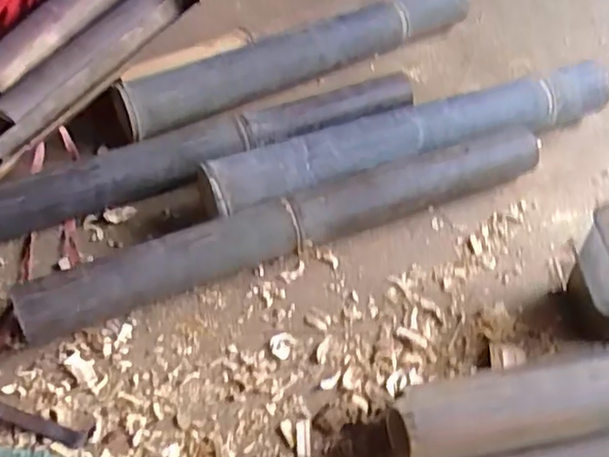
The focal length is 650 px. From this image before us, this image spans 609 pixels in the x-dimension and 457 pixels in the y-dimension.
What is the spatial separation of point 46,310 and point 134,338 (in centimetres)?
9.8

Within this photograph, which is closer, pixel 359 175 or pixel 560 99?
pixel 359 175

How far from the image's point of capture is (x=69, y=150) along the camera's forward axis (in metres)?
0.85

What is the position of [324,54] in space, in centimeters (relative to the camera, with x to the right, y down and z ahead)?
(2.9, -25.1, 97.7)

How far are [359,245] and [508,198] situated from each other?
8.19 inches

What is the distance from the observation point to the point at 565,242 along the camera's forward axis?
0.81 meters

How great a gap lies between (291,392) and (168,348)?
0.14 m

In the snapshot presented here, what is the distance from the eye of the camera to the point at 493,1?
105.3cm

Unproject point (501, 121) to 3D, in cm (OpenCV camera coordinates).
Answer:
(25.7, -13.8, 87.5)

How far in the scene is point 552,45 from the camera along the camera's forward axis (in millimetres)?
1041

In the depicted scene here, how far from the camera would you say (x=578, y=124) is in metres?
0.92

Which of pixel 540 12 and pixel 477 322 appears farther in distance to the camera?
pixel 540 12

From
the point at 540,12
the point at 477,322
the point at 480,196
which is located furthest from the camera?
the point at 540,12

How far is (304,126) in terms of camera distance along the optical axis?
84.4 cm

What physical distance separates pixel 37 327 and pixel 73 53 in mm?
425

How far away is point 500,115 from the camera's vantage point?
871 mm

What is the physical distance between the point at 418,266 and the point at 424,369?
0.14m

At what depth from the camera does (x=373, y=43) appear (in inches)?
39.86

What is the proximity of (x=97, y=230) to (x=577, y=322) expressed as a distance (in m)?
0.56

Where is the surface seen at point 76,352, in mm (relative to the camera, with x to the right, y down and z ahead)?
(-239, 130, 676)

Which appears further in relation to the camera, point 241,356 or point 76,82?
point 76,82

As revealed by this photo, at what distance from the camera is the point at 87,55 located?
904mm

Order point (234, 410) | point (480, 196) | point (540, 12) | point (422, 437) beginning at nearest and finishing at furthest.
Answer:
point (422, 437) < point (234, 410) < point (480, 196) < point (540, 12)
